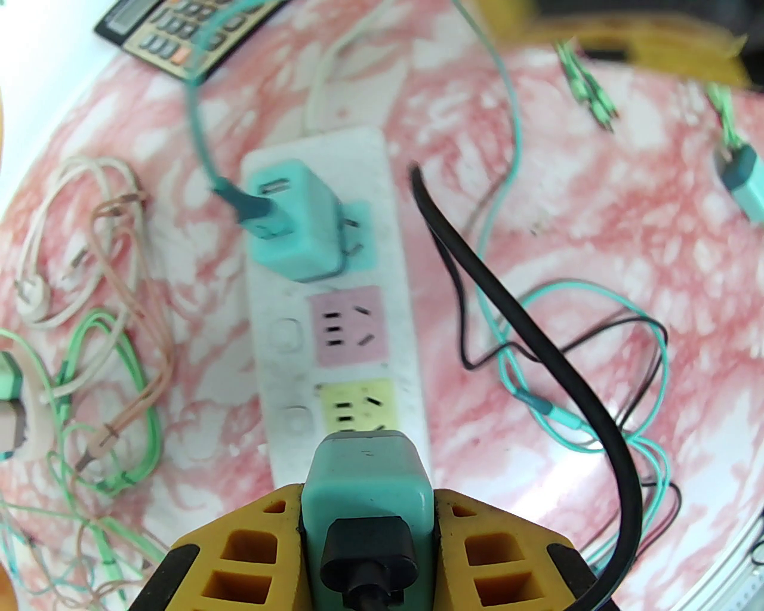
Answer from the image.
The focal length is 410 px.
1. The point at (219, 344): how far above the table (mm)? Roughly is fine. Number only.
0
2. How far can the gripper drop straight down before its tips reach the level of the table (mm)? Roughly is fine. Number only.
117
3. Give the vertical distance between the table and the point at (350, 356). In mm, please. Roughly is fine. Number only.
30
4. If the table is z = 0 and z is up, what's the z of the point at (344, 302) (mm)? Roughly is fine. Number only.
30
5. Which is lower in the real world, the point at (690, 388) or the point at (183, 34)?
point at (690, 388)
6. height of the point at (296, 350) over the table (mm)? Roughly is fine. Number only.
30
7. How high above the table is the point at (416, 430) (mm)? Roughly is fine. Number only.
30
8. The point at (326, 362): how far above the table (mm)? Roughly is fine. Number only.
30
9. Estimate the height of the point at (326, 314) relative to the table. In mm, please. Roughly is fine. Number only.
30
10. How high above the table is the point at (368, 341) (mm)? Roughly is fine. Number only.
30
